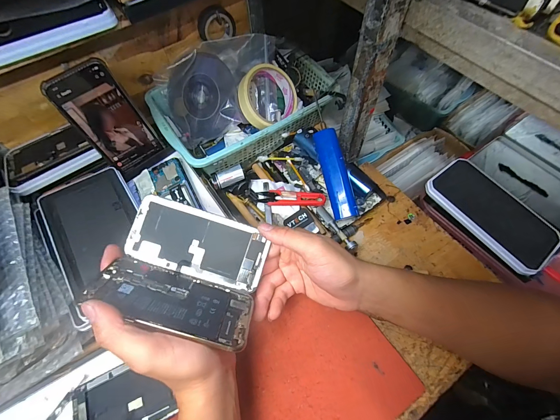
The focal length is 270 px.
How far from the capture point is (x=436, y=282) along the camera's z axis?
278 mm

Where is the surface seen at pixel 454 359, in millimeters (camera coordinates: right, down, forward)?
(200, 171, 312)

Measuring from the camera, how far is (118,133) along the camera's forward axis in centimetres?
37.1

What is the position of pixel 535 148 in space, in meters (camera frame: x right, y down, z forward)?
(0.422, -0.102, 0.452)

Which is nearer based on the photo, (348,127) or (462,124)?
(348,127)

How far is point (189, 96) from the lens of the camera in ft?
1.42

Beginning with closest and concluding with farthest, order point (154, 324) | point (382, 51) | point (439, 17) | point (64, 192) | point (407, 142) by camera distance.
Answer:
point (154, 324) < point (439, 17) < point (382, 51) < point (64, 192) < point (407, 142)

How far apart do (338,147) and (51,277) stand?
38.7 centimetres

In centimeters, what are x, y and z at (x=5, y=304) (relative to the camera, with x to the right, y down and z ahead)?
(-24.9, 8.6, 24.7)

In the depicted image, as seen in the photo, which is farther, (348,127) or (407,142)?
(407,142)

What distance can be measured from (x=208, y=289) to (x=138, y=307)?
66mm

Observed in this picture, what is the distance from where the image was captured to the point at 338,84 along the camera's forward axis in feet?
1.41

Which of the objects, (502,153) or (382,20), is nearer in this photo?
(382,20)

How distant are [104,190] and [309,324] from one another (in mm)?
318

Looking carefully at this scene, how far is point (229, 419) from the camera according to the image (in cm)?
23.2

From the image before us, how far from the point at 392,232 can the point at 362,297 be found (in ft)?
0.50

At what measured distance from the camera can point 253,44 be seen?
0.42 metres

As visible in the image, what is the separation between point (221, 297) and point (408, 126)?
0.58m

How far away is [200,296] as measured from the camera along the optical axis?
0.27 metres

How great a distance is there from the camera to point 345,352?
0.32 m

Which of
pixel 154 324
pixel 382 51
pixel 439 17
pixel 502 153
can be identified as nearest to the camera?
pixel 154 324

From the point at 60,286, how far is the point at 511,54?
19.29 inches

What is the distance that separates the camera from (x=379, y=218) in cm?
40.3
